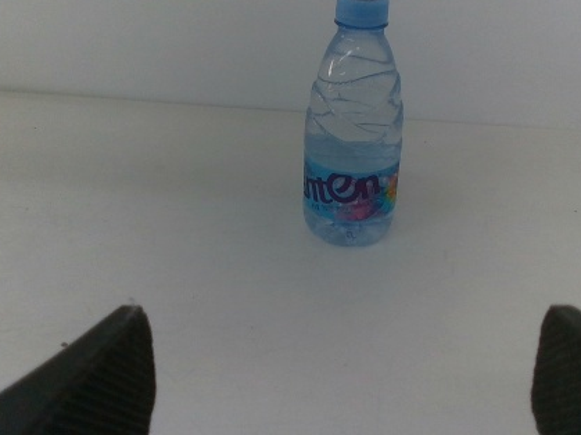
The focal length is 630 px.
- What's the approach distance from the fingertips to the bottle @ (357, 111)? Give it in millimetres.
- That'd be 282 mm.
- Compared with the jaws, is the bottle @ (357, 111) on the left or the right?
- The answer is right.
